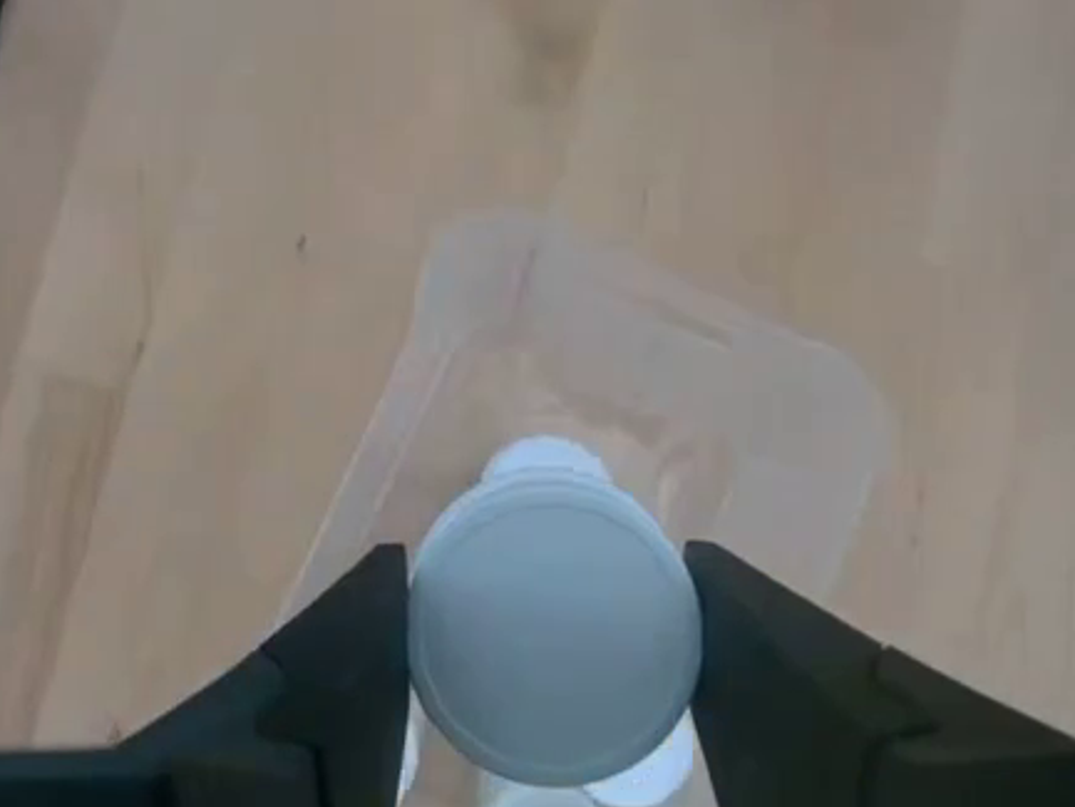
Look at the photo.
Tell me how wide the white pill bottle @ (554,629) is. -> 3.6 centimeters
